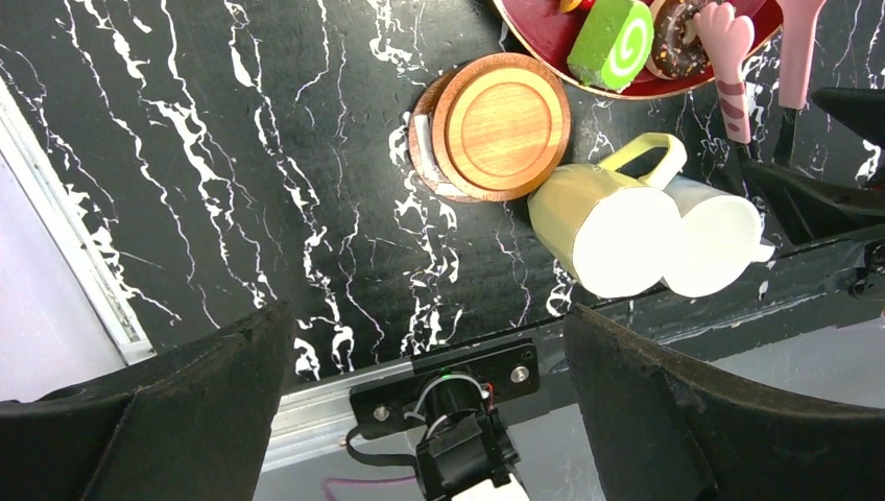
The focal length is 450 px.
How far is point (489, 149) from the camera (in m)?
0.34
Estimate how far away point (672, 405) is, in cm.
8.1
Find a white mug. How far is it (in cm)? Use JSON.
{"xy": [723, 245], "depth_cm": 35.7}
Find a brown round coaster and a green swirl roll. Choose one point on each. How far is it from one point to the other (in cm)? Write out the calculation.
Brown round coaster: pixel (502, 117), depth ≈ 32.8 cm
Green swirl roll: pixel (613, 44), depth ≈ 31.2 cm
Gap in the image plane ≈ 8.8 cm
Depth gap = 32.8 - 31.2 = 1.6 cm
Straight-line distance = √(gap in the image plane² + depth gap²) = √(8.8² + 1.6²) = 8.9 cm
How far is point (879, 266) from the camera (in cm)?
52.3
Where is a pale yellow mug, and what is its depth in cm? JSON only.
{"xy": [606, 223], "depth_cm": 29.8}
